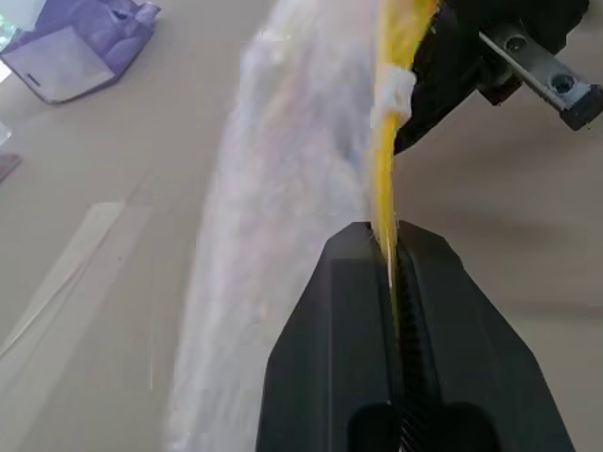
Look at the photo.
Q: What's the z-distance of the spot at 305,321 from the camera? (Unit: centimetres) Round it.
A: ~7 cm
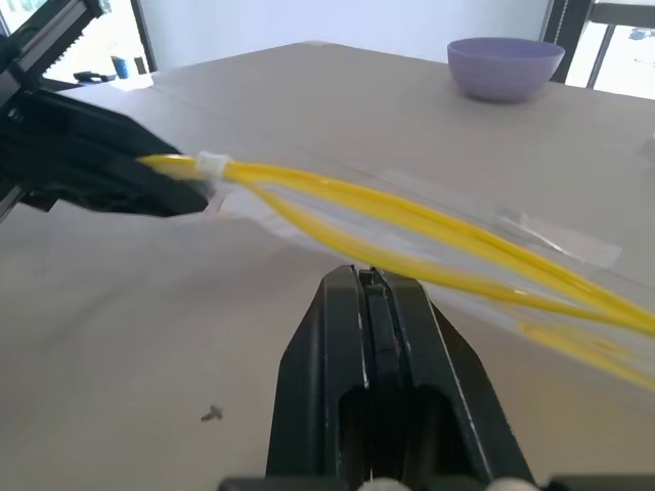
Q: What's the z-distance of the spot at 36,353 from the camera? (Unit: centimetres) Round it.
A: ~19 cm
